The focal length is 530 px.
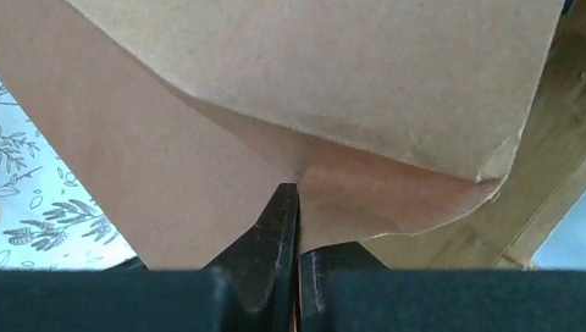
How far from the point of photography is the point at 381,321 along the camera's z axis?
0.107 ft

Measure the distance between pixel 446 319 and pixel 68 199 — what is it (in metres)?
0.333

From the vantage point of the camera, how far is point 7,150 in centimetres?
31.3

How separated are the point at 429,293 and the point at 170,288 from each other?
1.6 centimetres

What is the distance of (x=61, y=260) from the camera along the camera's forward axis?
1.086ft

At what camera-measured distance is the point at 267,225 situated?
0.108 metres

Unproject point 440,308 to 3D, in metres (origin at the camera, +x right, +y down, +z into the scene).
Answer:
(0.009, 0.009, 0.033)

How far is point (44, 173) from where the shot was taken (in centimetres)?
32.3

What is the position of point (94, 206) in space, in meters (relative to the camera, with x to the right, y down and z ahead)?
(-0.125, 0.025, 0.337)

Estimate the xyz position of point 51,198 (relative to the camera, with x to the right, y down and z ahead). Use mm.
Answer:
(-147, 19, 326)

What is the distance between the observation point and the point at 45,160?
12.68 inches

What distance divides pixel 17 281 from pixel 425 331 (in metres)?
0.026

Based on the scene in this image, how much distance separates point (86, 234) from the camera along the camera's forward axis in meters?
0.336

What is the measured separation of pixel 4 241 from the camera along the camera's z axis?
315 mm

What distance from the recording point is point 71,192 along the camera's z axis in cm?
33.1
